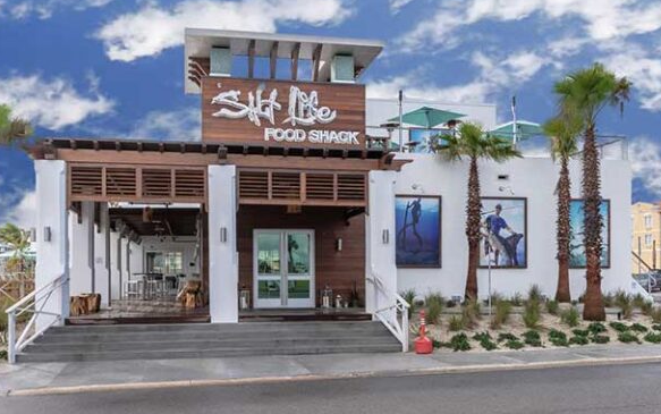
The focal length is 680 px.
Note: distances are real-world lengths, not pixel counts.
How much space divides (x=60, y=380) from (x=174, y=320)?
4.18 m

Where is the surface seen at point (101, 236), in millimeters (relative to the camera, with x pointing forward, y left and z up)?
(21764, 7390, -950)

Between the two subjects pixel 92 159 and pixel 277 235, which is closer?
pixel 92 159

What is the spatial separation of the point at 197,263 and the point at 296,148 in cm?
1109

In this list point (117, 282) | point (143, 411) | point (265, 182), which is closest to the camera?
point (143, 411)

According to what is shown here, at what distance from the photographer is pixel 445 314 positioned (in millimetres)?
18407

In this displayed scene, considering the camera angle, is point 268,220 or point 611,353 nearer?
point 611,353

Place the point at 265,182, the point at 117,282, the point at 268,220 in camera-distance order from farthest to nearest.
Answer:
1. the point at 117,282
2. the point at 268,220
3. the point at 265,182

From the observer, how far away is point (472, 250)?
20.9m

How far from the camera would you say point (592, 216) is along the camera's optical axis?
728 inches

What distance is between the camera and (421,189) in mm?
21971

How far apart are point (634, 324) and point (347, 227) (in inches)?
315

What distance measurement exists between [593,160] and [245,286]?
396 inches

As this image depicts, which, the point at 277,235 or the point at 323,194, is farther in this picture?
the point at 277,235

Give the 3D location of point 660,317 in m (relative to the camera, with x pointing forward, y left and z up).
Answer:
(18.80, -8.84, -2.95)

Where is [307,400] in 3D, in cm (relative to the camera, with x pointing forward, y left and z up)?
(977, 33, -278)

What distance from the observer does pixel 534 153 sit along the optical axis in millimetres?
23606

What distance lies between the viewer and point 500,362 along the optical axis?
1361 cm

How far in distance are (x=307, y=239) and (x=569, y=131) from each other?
318 inches

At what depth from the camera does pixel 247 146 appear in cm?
1596

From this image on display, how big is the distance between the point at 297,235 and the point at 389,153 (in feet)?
14.6

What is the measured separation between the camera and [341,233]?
20174 millimetres

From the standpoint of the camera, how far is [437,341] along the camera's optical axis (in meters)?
15.5
